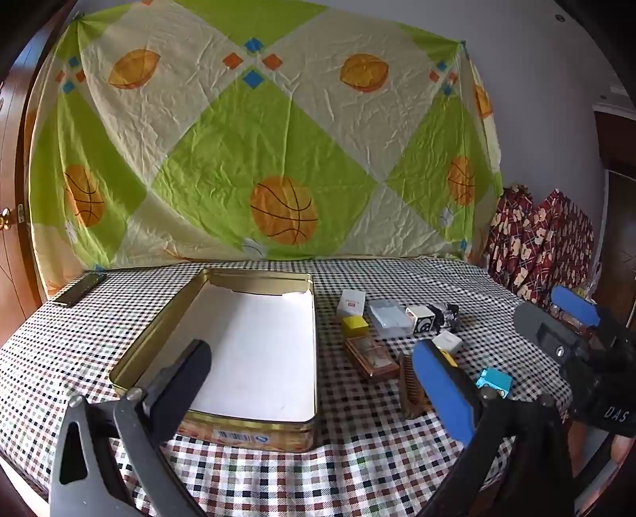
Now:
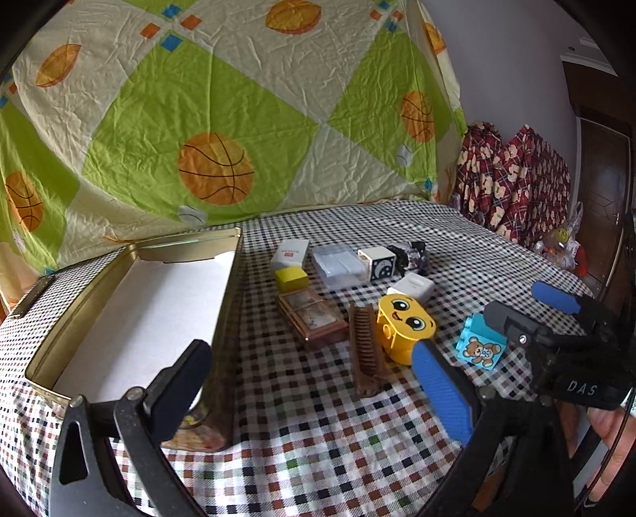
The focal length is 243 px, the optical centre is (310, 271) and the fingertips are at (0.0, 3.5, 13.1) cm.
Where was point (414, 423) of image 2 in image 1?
[440, 439]
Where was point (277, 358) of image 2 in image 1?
[346, 387]
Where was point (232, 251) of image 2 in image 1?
[302, 293]
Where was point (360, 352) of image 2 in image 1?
[408, 388]
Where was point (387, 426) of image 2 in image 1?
[423, 439]
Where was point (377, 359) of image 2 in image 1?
[419, 393]
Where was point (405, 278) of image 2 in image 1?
[441, 335]
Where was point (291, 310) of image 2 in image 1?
[358, 352]
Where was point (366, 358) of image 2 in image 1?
[411, 392]
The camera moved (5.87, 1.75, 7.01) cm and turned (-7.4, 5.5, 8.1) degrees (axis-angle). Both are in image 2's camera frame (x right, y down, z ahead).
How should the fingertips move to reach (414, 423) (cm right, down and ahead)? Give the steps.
Same point in image 1: (440, 439)
Lens distortion: too large to triangulate
Depth ≈ 13.2 cm
Right of the camera ≈ 7.1 cm
Down from the camera ≈ 10.4 cm
Offset = (right, down, depth) - fingertips = (7.1, 10.4, 13.2) - (0.0, 3.5, 13.1) = (7.1, 6.9, 0.1) cm
Between the fingers? no
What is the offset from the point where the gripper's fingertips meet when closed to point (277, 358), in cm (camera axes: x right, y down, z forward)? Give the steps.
Same point in image 1: (346, 387)
Lens distortion: too large to triangulate
Depth ≈ 19.2 cm
Right of the camera ≈ -2.8 cm
Down from the camera ≈ 7.2 cm
Offset = (right, down, depth) - fingertips = (-2.8, 7.2, 19.2) - (0.0, 3.5, 13.1) = (-2.8, 3.7, 6.1) cm
Between the fingers? no
